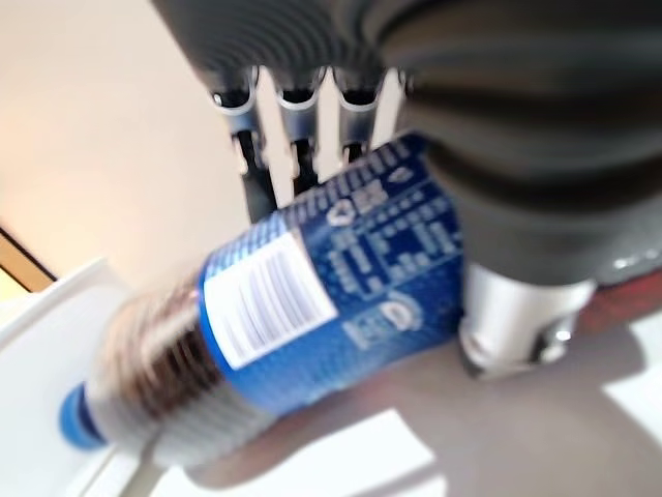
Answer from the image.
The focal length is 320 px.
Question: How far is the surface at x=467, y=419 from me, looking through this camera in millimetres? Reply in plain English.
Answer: Somewhere near 127 millimeters.

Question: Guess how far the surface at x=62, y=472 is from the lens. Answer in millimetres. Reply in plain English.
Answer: The surface at x=62, y=472 sits about 133 millimeters away.

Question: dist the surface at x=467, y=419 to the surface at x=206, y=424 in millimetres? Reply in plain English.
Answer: ~97 millimeters

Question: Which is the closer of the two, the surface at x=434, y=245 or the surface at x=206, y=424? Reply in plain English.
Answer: The closer one is the surface at x=434, y=245.

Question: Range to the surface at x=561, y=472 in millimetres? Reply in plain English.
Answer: I'd estimate 106 millimeters.

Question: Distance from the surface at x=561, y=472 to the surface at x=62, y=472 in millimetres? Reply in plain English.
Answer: Roughly 190 millimeters in a straight line.

